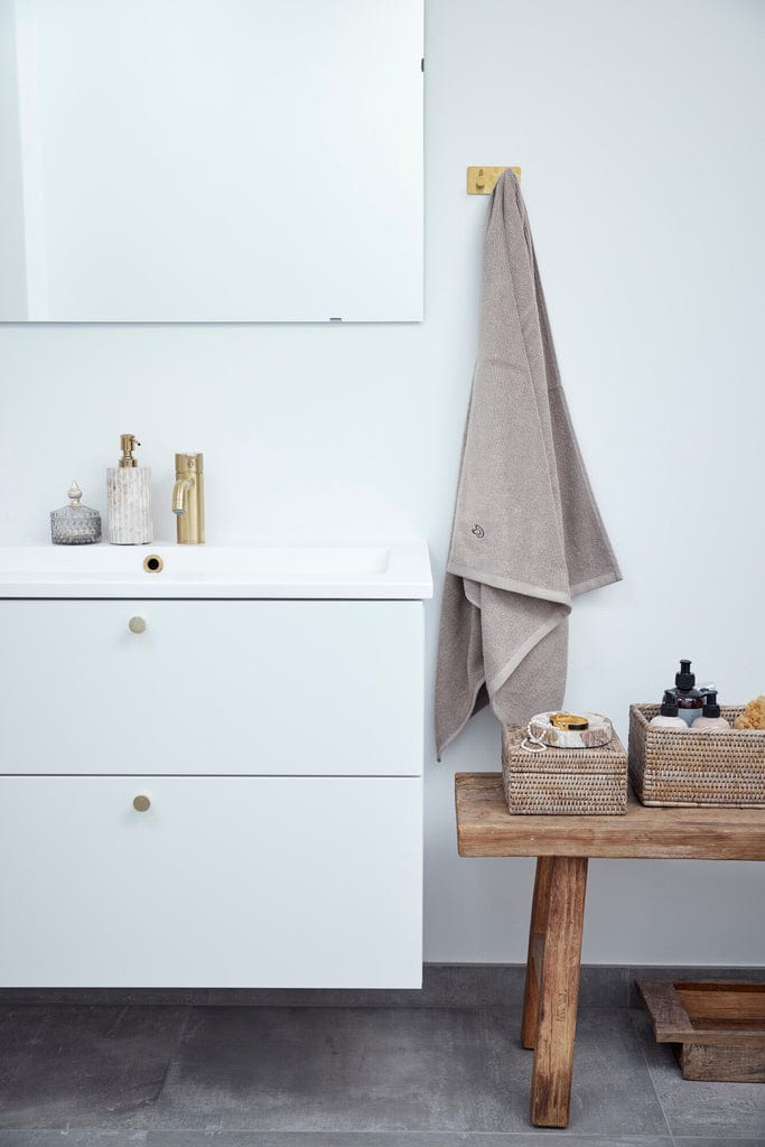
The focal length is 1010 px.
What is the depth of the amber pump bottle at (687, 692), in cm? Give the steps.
Edge pixels: (679, 661), (696, 719)
True span ≈ 10.1 cm
Span in the image = √((696 − 679)² + (719 − 661)²) = 60 px
Distance = focal length × true span ÷ span in the image = 1010 × 10.1 ÷ 60 = 170.0 cm
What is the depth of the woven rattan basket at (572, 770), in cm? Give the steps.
Edge pixels: (501, 771), (627, 771)
True span ≈ 19.9 cm
Span in the image = 627 − 501 = 126 px
Distance = focal length × true span ÷ span in the image = 1010 × 19.9 ÷ 126 = 159.5 cm
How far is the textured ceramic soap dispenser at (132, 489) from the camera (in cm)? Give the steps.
Edge pixels: (128, 433), (130, 545)
True span ≈ 20.6 cm
Span in the image = √((130 − 128)² + (545 − 433)²) = 112 px
Distance = focal length × true span ÷ span in the image = 1010 × 20.6 ÷ 112 = 185.8 cm
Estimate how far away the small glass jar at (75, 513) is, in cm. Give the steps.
Edge pixels: (75, 484), (75, 545)
True span ≈ 11.4 cm
Span in the image = 545 − 484 = 61 px
Distance = focal length × true span ÷ span in the image = 1010 × 11.4 ÷ 61 = 188.8 cm
